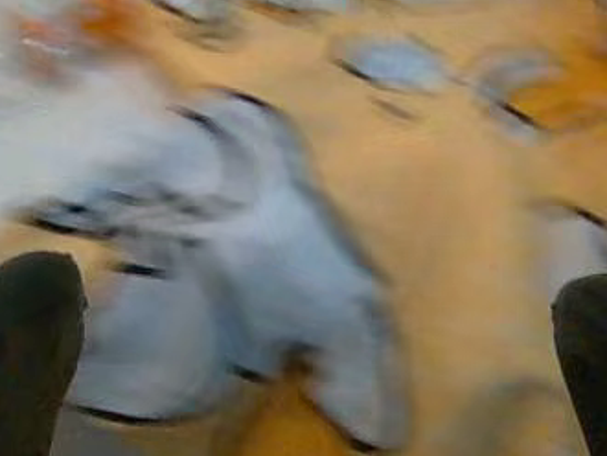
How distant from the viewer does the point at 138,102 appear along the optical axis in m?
0.539

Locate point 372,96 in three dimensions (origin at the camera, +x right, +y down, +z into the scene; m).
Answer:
(0.042, -0.081, 0.465)

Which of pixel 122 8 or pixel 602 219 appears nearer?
pixel 602 219

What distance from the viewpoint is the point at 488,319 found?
353 mm

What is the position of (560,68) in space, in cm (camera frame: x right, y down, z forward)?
(18.5, -11.5, 55.5)

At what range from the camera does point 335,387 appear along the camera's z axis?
1.268 feet

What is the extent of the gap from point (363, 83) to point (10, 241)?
0.759 feet

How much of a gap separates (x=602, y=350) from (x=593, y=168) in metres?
0.379

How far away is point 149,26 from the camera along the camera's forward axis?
559 millimetres

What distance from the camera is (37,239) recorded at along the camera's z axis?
409mm

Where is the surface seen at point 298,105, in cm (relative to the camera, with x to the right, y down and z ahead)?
(-0.3, -7.2, 44.8)

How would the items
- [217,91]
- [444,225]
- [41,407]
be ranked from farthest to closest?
[217,91]
[444,225]
[41,407]

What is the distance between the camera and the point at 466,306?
36.0 centimetres

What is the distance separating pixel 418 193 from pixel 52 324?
1.051 feet

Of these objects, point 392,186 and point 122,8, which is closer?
point 392,186

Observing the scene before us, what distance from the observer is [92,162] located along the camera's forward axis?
44.4 centimetres

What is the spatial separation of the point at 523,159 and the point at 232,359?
0.207 metres

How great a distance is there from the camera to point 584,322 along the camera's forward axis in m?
0.096

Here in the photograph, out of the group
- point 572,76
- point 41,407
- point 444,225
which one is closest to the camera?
point 41,407

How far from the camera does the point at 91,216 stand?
41.8cm

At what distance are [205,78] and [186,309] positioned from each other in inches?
6.72

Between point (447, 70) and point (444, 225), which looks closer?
point (444, 225)

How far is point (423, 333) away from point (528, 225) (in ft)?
0.251
